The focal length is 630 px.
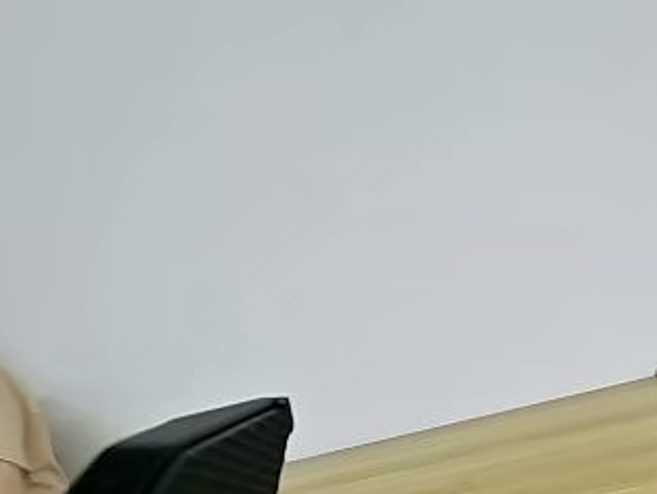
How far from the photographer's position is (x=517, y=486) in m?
0.500

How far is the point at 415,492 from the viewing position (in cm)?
56.5

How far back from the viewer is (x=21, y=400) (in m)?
0.925

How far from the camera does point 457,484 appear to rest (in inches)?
21.62

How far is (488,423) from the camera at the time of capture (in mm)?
723

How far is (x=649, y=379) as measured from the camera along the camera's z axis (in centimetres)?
69.8

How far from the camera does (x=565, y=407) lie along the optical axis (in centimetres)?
69.2

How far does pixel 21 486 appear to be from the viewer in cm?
82.2
